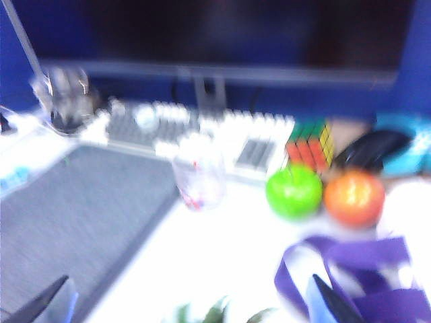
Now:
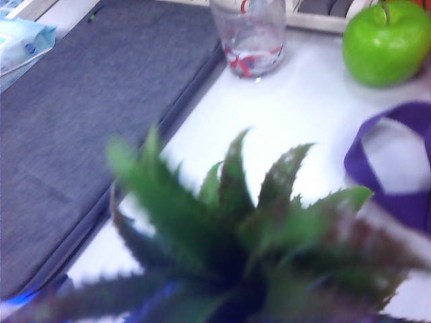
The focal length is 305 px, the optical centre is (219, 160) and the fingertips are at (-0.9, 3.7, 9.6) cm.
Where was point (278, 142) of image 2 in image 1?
[223, 261]
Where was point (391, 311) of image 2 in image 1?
out of view
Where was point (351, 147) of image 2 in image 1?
[279, 269]
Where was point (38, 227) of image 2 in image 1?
out of view
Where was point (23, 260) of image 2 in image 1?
out of view
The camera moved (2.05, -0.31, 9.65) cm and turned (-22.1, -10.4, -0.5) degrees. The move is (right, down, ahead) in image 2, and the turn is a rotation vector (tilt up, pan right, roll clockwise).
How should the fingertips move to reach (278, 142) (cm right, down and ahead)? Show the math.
In image 1: (223, 261)
Lens distortion: small
Without the rotation = (223, 261) rotated by (22.1, 10.4, 0.5) degrees = (278, 141)
Parallax in y = 141 - 142 = -1 px, too small to triangulate
Depth ≈ 31.8 cm
Right of the camera = (x - centre x) · depth / focal length = (278 - 219) · 31.8 / 305 = 6.2 cm
Down from the camera = (y - centre y) · depth / focal length = (142 - 160) · 31.8 / 305 = -1.9 cm
From the fingertips = (right, down, depth) - fingertips = (6.2, -1.9, 31.8) - (-0.9, 3.7, 9.6) = (7.1, -5.6, 22.2) cm
Would closing now pinch that exact spot? no
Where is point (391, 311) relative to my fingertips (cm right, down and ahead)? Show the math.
In image 1: out of view, so can't triangulate
Depth ≈ 22.0 cm
Right of the camera = (x - centre x) · depth / focal length = (391 - 219) · 22.0 / 305 = 12.4 cm
Down from the camera = (y - centre y) · depth / focal length = (311 - 160) · 22.0 / 305 = 10.9 cm
From the fingertips = (right, down, depth) - fingertips = (12.4, 10.9, 22.0) - (-0.9, 3.7, 9.6) = (13.3, 7.2, 12.4) cm
Would closing now pinch that exact spot? no
